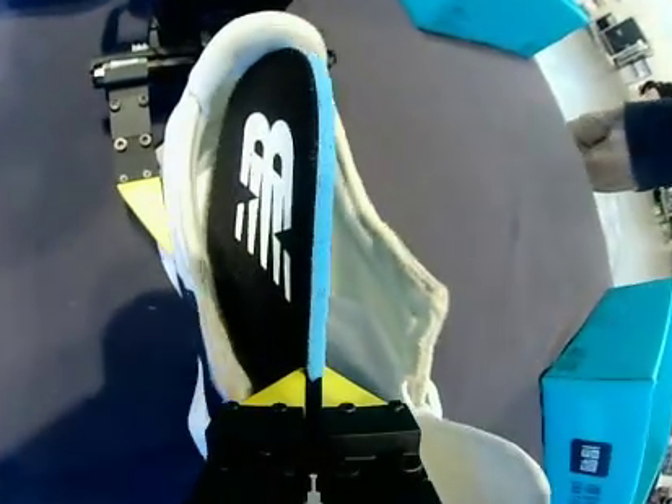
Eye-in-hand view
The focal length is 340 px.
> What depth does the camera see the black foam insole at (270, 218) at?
102 mm
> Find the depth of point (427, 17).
296 mm
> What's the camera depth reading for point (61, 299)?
142 mm
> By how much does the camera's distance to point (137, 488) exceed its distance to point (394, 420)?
60 mm
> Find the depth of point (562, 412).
290 mm
